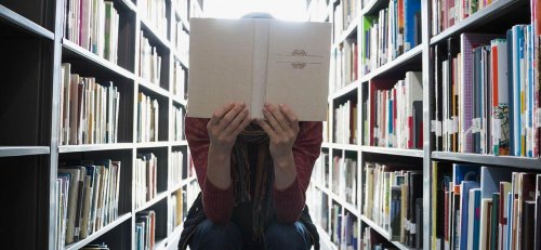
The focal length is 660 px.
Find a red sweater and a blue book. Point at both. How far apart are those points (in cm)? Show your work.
Red sweater: at (280, 198), depth ≈ 190.1 cm
Blue book: at (530, 92), depth ≈ 150.8 cm
Gap across the image ≈ 63.2 cm
Depth gap = 190.1 − 150.8 = 39.3 cm
Distance = √(gap across the image² + depth gap²) = √(63.2² + 39.3²) = 74.4 cm
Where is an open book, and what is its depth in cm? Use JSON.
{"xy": [259, 65], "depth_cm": 176.4}
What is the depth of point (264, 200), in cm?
199.4
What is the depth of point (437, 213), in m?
1.94
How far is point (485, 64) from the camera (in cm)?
169.0
